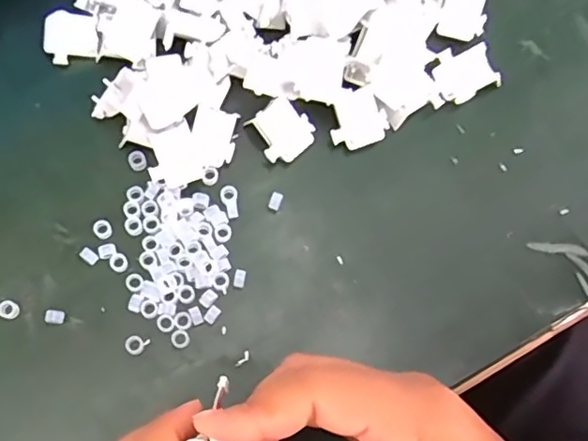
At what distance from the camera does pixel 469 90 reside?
1.118 ft

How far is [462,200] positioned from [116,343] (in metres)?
0.197

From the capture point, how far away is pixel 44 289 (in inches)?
11.29

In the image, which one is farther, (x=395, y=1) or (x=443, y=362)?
(x=395, y=1)

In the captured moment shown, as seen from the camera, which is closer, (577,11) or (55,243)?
(55,243)

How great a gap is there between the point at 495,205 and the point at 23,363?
10.23 inches

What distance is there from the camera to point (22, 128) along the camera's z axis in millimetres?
315

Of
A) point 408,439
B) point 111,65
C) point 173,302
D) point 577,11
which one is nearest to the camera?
point 408,439

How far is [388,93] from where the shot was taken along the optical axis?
32.8cm

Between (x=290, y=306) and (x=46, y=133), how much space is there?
0.160 meters

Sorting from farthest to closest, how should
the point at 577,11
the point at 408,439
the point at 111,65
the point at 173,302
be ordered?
1. the point at 577,11
2. the point at 111,65
3. the point at 173,302
4. the point at 408,439

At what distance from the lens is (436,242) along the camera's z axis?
321 millimetres

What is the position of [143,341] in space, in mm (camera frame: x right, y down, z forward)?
(-75, 61, 284)

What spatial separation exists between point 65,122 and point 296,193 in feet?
0.429

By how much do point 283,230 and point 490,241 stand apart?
0.358 feet

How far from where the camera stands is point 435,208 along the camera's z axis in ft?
1.073

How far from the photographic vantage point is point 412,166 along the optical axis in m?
0.332

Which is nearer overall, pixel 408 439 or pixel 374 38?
pixel 408 439

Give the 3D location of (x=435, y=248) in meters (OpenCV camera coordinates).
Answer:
(0.072, 0.016, 0.320)

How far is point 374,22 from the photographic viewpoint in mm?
334

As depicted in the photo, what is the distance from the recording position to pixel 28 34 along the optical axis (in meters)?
0.326

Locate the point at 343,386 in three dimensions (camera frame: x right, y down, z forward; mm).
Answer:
(17, 58, 202)

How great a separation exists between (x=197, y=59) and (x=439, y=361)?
203mm
